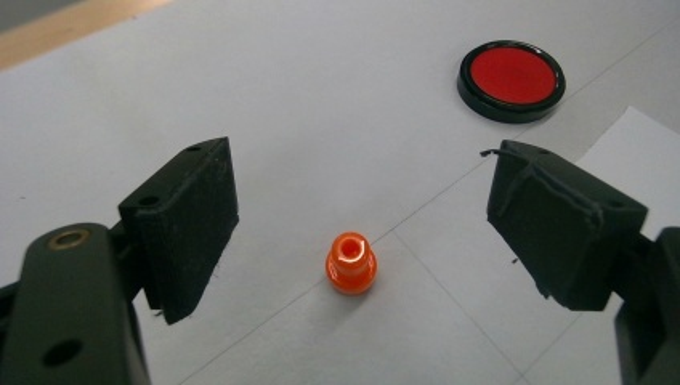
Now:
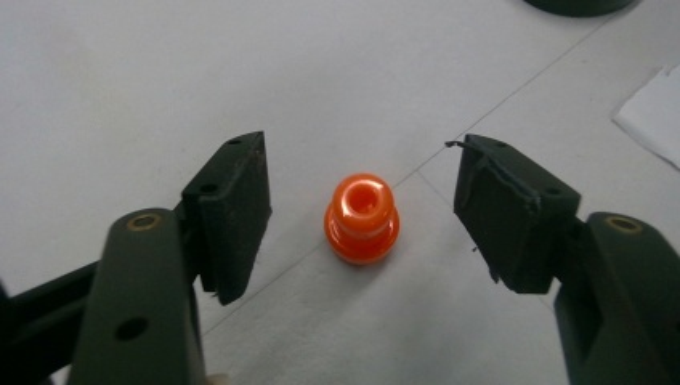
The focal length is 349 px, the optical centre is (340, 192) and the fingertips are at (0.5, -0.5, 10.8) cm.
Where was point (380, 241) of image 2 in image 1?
[363, 278]
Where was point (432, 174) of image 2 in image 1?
[403, 233]
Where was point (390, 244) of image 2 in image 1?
[370, 280]
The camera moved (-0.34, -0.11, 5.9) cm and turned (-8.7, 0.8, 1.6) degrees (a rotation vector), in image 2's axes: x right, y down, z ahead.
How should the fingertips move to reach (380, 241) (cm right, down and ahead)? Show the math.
Match in image 1: (363, 278)
Lens distortion: small
Corrected for the turn = (363, 278) rotated by (8.7, -0.8, -1.6) degrees = (359, 223)
Parallax in x = 359 - 380 = -21 px
Pixels from centre = 359 - 340 = 19 px
Depth = (focal length × move right - pixels from centre × move ahead) / parallax = (349 × (-0.34) - 19 × 5.9) / (-21) = (-118.66 - 112.1) / (-21) = -230.76 / (-21) = 11.0 cm
Right of the camera = (x - centre x) × depth / focal length = (380 - 340) × 11.0 / 349 = 1.3 cm
Down from the camera = (y - centre y) × depth / focal length = (241 - 192) × 11.0 / 349 = 1.5 cm
From the fingertips = (right, down, depth) - fingertips = (1.3, 1.5, 11.0) - (0.5, -0.5, 10.8) = (0.8, 2.0, 0.2) cm
Between the fingers? no
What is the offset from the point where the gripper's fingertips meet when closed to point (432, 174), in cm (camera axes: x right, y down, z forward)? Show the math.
Match in image 1: (403, 233)
Lens distortion: small
Corrected for the turn = (403, 233) rotated by (8.7, -0.8, -1.6) degrees = (398, 178)
Parallax in x = 398 - 432 = -34 px
Pixels from centre = 398 - 340 = 58 px
Depth = (focal length × move right - pixels from centre × move ahead) / parallax = (349 × (-0.34) - 58 × 5.9) / (-34) = (-118.66 - 342.2) / (-34) = -460.86 / (-34) = 13.6 cm
Right of the camera = (x - centre x) × depth / focal length = (432 - 340) × 13.6 / 349 = 3.6 cm
Down from the camera = (y - centre y) × depth / focal length = (174 - 192) × 13.6 / 349 = -0.7 cm
From the fingertips = (right, down, depth) - fingertips = (3.6, -0.7, 13.6) - (0.5, -0.5, 10.8) = (3.1, -0.2, 2.8) cm
Between the fingers? no
